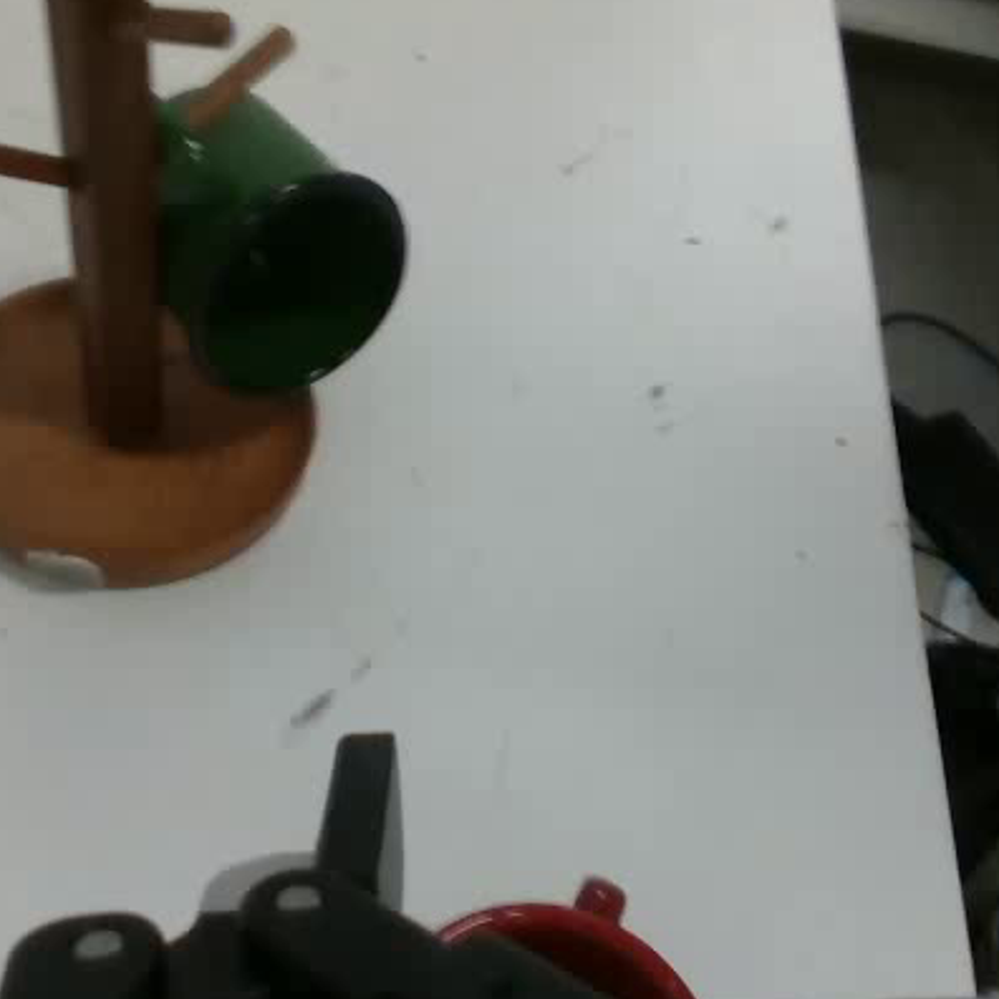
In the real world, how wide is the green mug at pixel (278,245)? 89 millimeters
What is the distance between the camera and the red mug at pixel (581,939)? 429 millimeters, roughly.
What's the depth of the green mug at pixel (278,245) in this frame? The camera is 553 millimeters from the green mug at pixel (278,245).
